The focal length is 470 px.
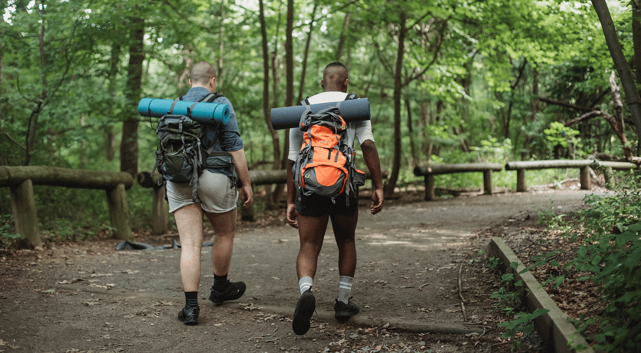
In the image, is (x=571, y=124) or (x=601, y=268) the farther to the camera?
(x=571, y=124)

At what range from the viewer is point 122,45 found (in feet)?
29.3

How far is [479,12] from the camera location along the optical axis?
10.7m

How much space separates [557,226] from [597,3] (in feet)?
9.75

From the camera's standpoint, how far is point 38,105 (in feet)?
22.6

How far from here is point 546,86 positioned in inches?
795

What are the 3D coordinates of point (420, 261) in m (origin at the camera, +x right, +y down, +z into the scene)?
(1.19, 1.00, 5.55)

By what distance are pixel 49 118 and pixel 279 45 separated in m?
11.0

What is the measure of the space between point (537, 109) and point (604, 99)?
10.4 ft

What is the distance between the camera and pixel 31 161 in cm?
766

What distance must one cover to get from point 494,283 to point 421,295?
65cm

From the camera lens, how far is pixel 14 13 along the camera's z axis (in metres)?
6.82

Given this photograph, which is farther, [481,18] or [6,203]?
[481,18]

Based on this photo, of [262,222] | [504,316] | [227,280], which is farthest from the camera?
[262,222]

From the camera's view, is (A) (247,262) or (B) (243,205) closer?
(B) (243,205)

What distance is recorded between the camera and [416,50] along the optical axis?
1264cm

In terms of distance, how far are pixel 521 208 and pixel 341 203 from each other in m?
6.95

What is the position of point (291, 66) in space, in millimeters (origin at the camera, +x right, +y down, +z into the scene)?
(-648, -2487, 10633)

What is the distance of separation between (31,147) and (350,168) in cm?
600

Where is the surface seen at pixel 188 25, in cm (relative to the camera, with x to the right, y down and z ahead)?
(-273, -313, 974)

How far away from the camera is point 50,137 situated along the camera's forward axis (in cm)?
918

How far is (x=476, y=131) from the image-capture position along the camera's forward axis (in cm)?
2067

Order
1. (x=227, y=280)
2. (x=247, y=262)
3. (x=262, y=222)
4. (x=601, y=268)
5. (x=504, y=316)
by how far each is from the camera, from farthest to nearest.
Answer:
(x=262, y=222)
(x=247, y=262)
(x=227, y=280)
(x=504, y=316)
(x=601, y=268)
